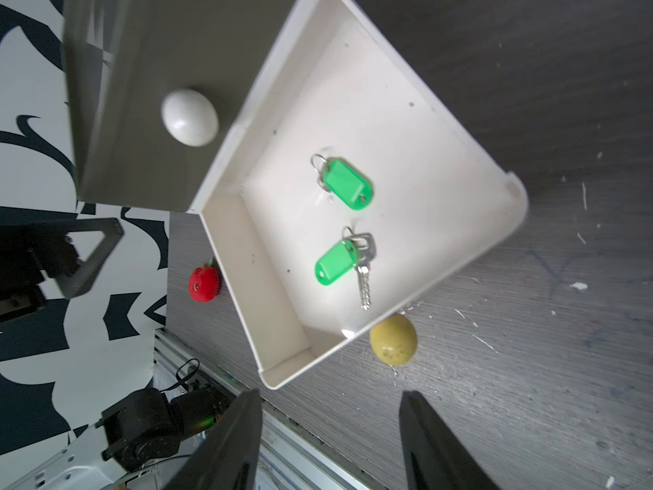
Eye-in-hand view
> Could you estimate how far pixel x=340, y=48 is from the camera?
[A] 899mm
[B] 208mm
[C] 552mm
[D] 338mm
[B]
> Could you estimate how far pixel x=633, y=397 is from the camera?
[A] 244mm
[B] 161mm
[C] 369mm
[B]
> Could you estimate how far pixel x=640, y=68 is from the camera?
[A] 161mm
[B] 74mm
[A]
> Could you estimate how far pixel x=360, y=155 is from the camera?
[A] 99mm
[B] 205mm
[B]
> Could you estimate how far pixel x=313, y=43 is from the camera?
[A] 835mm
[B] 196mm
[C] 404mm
[B]
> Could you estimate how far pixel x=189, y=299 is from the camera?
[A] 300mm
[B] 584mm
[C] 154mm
[B]
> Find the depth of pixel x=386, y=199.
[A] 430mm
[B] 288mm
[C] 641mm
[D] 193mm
[D]
